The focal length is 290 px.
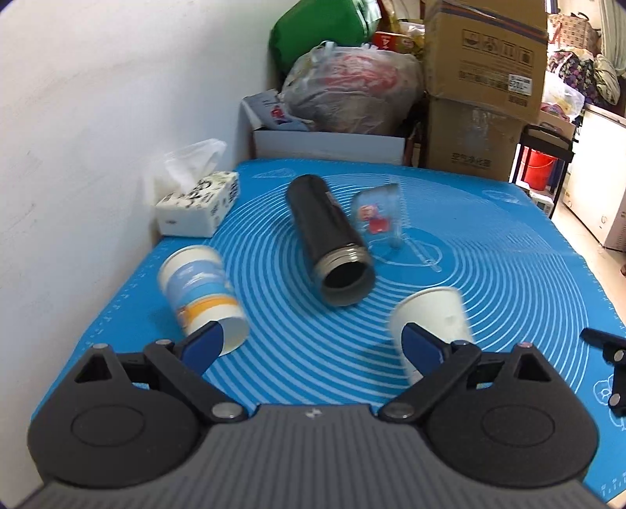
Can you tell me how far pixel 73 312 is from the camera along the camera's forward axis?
9.54 inches

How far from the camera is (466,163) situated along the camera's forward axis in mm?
631

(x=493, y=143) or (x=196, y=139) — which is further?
(x=493, y=143)

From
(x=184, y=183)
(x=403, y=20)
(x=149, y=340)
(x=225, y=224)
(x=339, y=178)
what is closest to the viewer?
(x=149, y=340)

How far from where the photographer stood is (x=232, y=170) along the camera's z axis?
0.610 meters

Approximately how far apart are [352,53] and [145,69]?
51.0 cm

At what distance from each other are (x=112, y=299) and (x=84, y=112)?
0.222m

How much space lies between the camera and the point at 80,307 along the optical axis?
25.3 cm

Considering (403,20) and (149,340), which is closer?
(149,340)

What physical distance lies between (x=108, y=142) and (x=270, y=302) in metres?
0.276

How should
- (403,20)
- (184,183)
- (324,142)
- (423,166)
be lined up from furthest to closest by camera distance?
(403,20), (423,166), (324,142), (184,183)

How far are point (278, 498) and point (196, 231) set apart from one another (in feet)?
1.264

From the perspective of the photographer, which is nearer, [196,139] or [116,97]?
[116,97]

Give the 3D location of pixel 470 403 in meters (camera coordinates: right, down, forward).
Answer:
(0.037, 0.035, 0.056)

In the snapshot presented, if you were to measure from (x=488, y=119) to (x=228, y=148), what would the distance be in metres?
0.608

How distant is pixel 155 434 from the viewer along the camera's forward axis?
46 millimetres

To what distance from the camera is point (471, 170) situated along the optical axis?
63.8 centimetres

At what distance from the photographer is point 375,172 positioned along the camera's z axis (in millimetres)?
585

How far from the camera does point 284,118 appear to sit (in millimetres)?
595

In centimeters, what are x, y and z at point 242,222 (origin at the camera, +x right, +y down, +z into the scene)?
(-10.7, -4.9, 42.4)

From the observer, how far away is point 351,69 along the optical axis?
594 millimetres

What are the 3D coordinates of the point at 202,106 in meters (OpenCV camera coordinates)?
(-0.204, -0.273, 0.456)

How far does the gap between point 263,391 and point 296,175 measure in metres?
0.448
